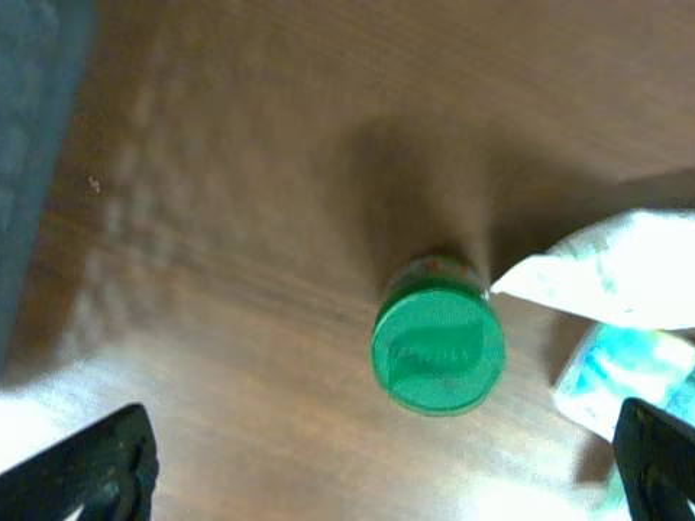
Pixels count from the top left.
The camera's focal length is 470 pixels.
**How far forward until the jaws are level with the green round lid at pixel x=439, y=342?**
Looks like 11.7 centimeters.

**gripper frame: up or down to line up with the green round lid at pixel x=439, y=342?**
Shift down.

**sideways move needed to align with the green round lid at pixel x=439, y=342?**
Maybe 2.5 centimeters to the right.

